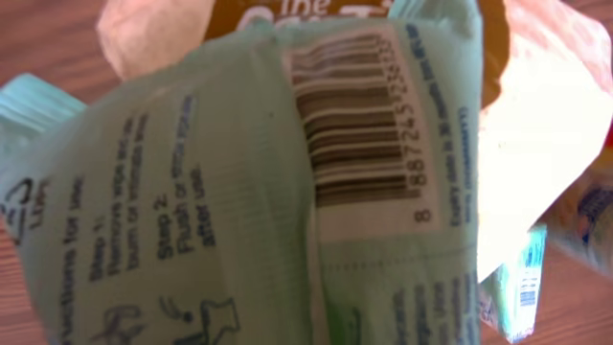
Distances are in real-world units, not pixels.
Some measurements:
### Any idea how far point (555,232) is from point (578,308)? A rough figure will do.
Somewhere around 99 mm.

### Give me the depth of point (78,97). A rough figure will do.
That's 177 mm.

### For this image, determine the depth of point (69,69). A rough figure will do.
It's 173 mm away.

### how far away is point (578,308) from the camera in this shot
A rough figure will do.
Looks like 269 mm.

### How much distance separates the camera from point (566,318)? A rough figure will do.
I'd say 270 mm.

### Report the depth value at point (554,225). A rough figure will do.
Its depth is about 228 mm.

